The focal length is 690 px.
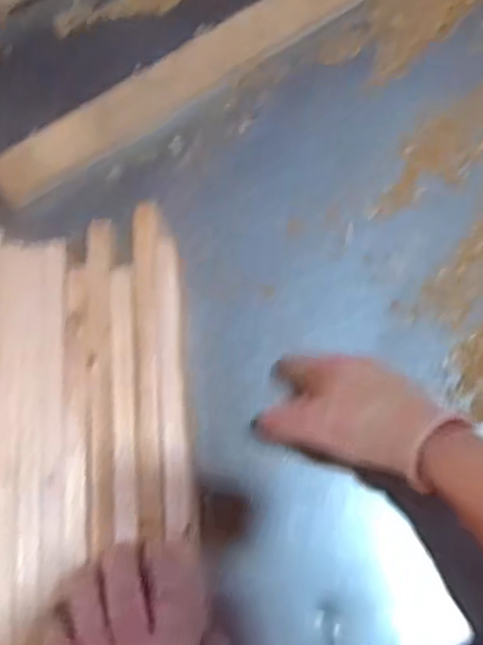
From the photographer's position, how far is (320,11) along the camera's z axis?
721 millimetres

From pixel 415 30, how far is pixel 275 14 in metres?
0.148

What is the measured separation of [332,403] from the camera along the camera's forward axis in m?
0.466

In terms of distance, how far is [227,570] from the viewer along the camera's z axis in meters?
0.581

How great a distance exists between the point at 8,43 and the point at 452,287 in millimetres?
520

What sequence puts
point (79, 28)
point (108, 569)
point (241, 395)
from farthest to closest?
point (79, 28) → point (241, 395) → point (108, 569)

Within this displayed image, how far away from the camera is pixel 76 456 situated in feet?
1.884

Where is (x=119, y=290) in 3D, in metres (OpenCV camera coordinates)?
(-0.100, -0.027, 0.607)

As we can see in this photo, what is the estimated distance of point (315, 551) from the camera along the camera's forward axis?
573 millimetres

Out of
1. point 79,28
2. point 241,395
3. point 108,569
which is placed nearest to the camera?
point 108,569

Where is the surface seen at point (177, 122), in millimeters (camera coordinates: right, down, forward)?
(-59, -198, 701)

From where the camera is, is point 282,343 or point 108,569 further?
point 282,343

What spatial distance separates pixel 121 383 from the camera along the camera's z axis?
0.585 metres

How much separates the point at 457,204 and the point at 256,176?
0.651 ft

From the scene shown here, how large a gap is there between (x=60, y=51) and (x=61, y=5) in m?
0.053

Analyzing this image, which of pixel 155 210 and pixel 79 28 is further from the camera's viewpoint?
pixel 79 28

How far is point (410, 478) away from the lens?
426 mm

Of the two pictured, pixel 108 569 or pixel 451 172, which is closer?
pixel 108 569

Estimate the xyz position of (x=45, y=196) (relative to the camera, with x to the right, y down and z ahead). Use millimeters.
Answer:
(-179, -117, 682)

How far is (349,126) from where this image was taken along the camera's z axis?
2.235 ft

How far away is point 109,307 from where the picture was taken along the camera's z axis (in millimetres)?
605

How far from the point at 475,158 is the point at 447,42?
13.6cm

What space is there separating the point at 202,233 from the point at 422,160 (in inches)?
8.92
